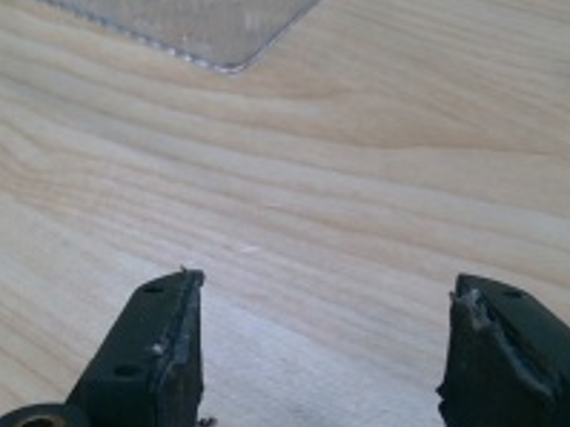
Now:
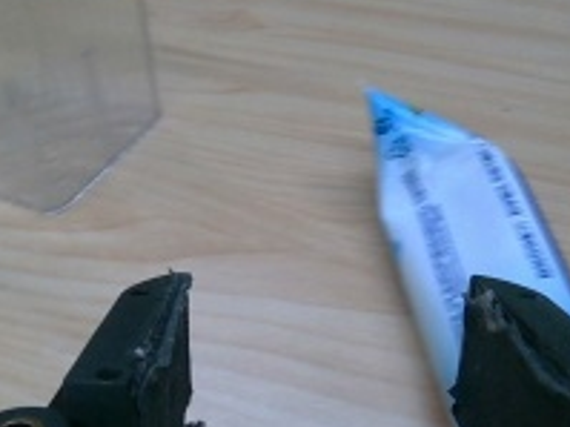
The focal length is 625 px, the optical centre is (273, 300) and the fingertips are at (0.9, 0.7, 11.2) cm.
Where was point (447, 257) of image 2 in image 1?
out of view
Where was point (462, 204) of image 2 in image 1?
out of view
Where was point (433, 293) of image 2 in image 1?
out of view
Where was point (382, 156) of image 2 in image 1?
out of view
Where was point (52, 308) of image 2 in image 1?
[243, 191]
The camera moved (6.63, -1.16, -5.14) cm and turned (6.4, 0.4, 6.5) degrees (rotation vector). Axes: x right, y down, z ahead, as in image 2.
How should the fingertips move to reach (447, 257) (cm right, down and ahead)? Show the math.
Same point in image 1: out of view, so can't triangulate
Depth ~ 18.3 cm
Right of the camera = (x - centre x) * depth / focal length = (447 - 273) * 18.3 / 625 = 5.1 cm
Down from the camera = (y - centre y) * depth / focal length = (257 - 300) * 18.3 / 625 = -1.3 cm
Offset = (right, down, depth) - fingertips = (5.1, -1.3, 18.3) - (0.9, 0.7, 11.2) = (4.2, -2.0, 7.1) cm
Between the fingers? no
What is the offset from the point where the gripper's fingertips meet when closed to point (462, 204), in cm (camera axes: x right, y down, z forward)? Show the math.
Same point in image 1: out of view, so can't triangulate
Depth ~ 18.9 cm
Right of the camera = (x - centre x) * depth / focal length = (462 - 273) * 18.9 / 625 = 5.7 cm
Down from the camera = (y - centre y) * depth / focal length = (204 - 300) * 18.9 / 625 = -2.9 cm
Offset = (right, down, depth) - fingertips = (5.7, -2.9, 18.9) - (0.9, 0.7, 11.2) = (4.8, -3.6, 7.7) cm
Between the fingers? no
